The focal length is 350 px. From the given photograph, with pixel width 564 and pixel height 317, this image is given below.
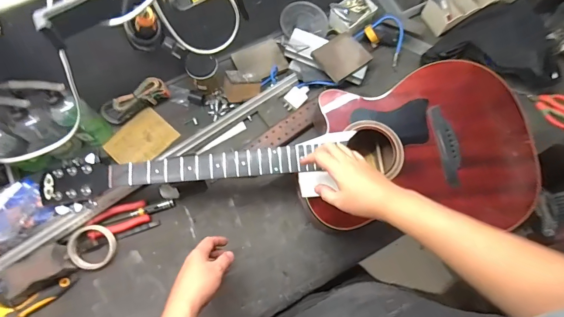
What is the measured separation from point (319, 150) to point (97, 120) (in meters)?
0.477

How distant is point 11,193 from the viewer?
69.8 centimetres

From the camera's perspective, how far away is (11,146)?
0.660 metres

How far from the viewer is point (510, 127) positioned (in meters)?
0.719

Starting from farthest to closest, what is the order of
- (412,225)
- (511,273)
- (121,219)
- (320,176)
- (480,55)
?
(480,55), (121,219), (320,176), (412,225), (511,273)

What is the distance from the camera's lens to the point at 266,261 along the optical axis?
0.730m

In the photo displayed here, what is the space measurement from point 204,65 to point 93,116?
25.7 cm

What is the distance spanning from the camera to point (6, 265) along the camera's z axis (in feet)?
2.181

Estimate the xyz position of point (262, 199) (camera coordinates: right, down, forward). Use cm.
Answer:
(-4.3, 9.1, 76.4)

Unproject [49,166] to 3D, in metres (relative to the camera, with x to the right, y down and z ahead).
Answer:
(-0.524, 0.017, 0.780)

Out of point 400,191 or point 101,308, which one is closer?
point 400,191

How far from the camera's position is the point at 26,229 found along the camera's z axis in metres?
0.699

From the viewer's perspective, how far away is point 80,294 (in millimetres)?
706

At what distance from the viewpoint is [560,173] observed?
107.5 cm

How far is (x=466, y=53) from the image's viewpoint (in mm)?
884

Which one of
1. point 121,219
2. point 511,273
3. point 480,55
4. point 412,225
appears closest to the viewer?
point 511,273

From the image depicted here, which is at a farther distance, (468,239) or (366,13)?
(366,13)

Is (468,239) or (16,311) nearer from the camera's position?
(468,239)

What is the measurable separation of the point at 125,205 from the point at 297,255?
383 millimetres

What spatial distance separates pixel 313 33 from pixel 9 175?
2.442ft

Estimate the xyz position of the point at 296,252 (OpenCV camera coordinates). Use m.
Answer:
(0.031, 0.201, 0.740)

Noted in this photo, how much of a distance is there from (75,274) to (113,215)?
0.135 metres

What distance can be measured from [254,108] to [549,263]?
24.36 inches
